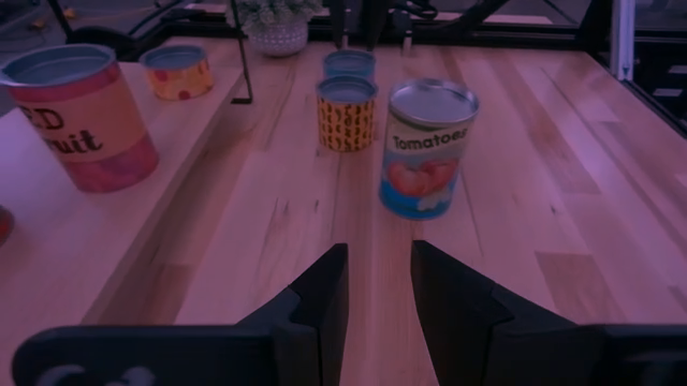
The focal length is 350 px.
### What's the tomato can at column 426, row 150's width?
Approximately 0.060 metres.

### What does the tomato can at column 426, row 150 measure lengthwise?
Approximately 0.114 metres.

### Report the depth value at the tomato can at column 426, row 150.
Approximately 0.254 metres.

